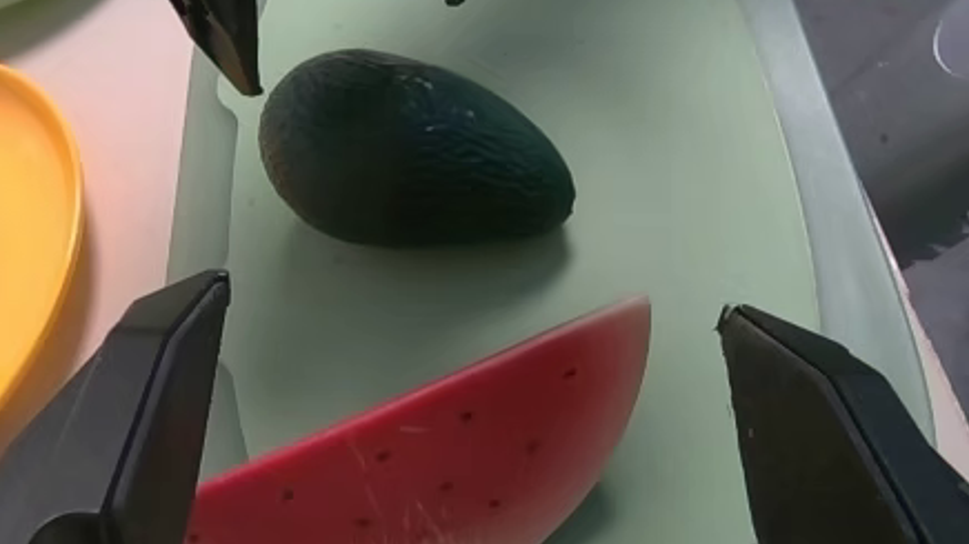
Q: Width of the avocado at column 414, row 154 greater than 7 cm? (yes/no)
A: No.
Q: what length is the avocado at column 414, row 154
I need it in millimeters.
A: Around 93 mm.
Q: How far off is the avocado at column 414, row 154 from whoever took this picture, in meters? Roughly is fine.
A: Around 0.24 m.
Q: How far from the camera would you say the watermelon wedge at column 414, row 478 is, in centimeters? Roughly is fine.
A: Around 19 cm.
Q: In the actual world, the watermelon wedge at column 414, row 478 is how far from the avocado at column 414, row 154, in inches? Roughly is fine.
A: Around 4 in.
